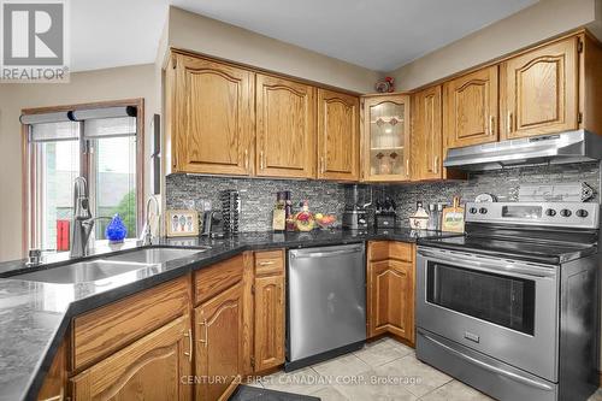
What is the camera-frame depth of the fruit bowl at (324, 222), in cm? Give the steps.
Edge pixels: (315, 220), (337, 220)
Physical size parallel to the image plane ≈ 20.4 cm
Apparent size = 337 - 315 = 22 px
Focal length ≈ 310 px
Distance from the camera = focal length * physical size / apparent size = 310 * 20.4 / 22 = 287.5 cm
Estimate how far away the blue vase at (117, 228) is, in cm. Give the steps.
Edge pixels: (116, 212), (116, 243)
Physical size parallel to the image plane ≈ 20.4 cm
Apparent size = 243 - 212 = 31 px
Distance from the camera = focal length * physical size / apparent size = 310 * 20.4 / 31 = 204.0 cm
